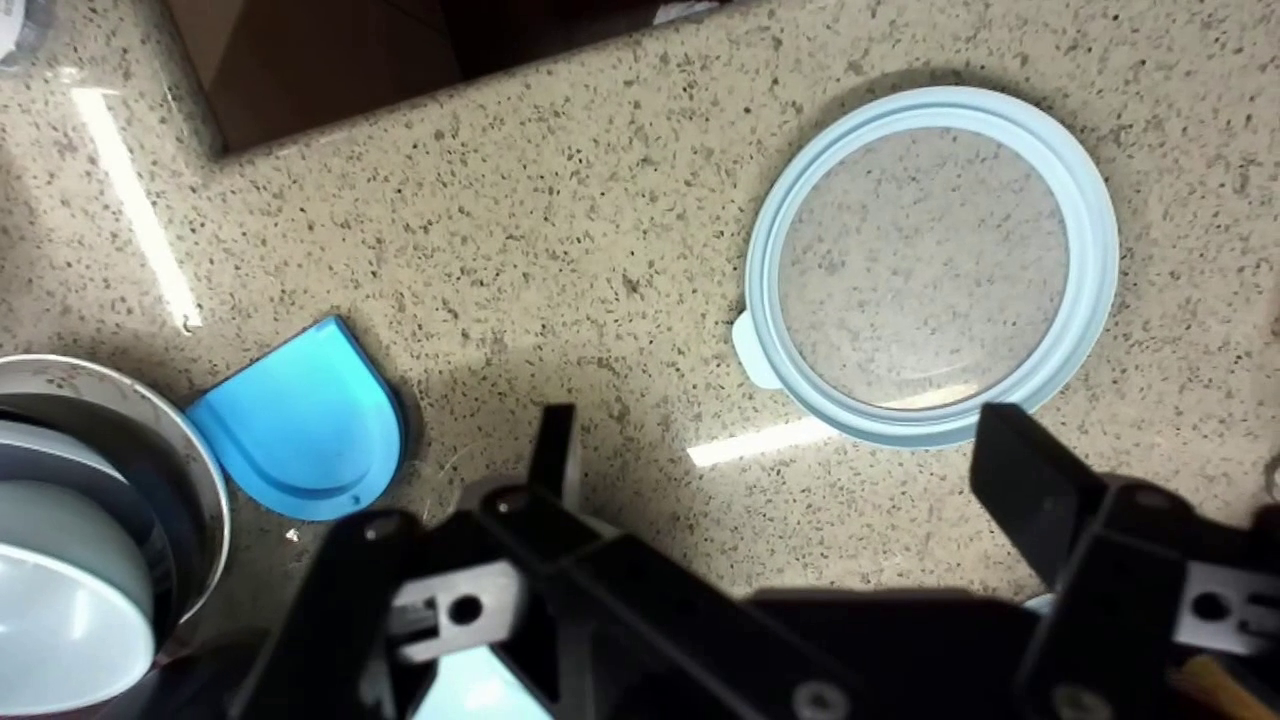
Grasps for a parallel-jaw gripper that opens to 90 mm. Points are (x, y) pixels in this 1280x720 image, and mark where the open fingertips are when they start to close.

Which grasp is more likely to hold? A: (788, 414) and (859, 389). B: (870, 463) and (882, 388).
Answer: B

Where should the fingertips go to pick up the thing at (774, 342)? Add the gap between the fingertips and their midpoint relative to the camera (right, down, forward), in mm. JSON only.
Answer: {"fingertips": [[785, 427], [837, 353]], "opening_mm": 51, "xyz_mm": [93, 16, 410]}

